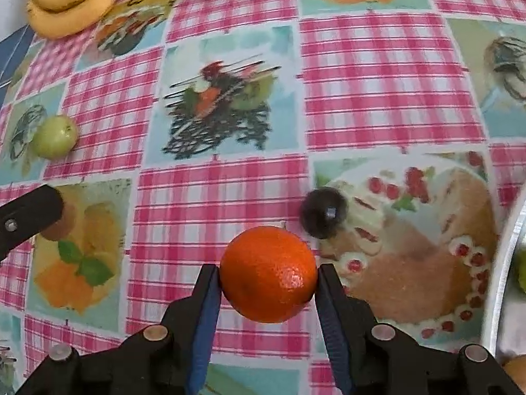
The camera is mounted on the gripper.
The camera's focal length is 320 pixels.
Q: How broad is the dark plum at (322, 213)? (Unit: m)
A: Looks like 0.024 m.
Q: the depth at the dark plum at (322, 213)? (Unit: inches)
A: Its depth is about 6.3 in.
